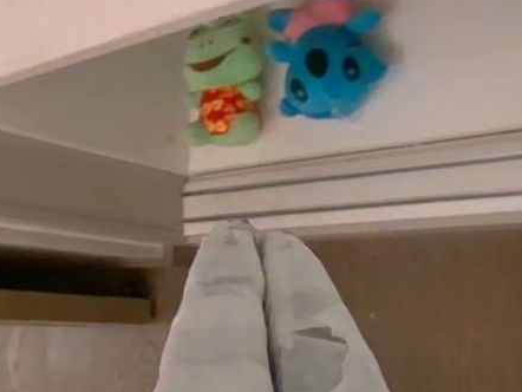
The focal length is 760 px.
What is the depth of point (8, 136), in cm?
94.3
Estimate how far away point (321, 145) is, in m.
1.017
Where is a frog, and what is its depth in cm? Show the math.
Position in the image: (224, 44)
Opposite edges: (186, 80), (260, 80)
Span in the image = 260 - 186 = 74 px
Real span ≈ 10.6 cm
Distance from the camera = focal length × real span / span in the image = 760 × 10.6 / 74 = 108.9 cm
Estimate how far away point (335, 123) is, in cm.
100.0
